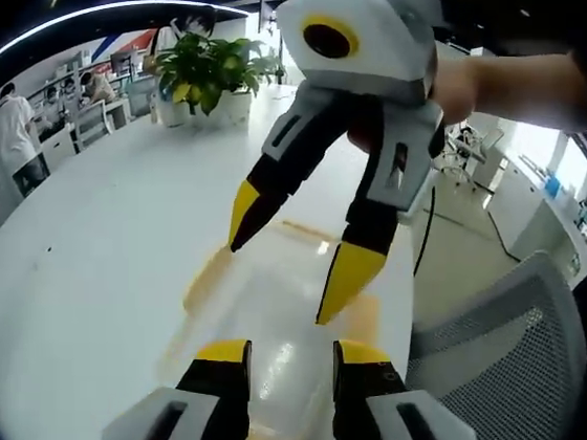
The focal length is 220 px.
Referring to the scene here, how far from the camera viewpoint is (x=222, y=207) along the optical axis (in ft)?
1.114

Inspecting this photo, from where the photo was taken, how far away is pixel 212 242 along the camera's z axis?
0.931 feet

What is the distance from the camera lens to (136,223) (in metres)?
0.298

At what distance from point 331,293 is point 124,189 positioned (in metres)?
0.479

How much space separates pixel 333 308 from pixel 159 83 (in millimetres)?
760

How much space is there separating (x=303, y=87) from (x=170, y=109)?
740 millimetres

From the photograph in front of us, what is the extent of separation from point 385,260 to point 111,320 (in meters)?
0.288

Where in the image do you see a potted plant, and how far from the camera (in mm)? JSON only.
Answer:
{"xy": [209, 79], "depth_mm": 483}

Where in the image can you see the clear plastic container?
[277, 325]

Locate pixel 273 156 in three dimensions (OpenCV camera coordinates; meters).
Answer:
(-0.013, -0.041, 0.141)

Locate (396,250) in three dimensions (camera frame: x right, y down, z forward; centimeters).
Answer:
(15.2, 4.3, 30.0)

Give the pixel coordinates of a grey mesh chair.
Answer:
(507, 367)

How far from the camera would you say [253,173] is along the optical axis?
145 mm

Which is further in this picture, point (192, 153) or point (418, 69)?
point (192, 153)

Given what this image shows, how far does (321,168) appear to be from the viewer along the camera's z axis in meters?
0.466

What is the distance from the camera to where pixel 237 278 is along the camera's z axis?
0.806 feet

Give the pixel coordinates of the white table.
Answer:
[99, 251]

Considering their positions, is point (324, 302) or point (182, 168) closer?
point (324, 302)

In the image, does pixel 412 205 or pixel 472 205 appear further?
pixel 472 205

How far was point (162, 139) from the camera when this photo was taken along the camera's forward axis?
1.894 feet

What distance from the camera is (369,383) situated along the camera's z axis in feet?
0.195
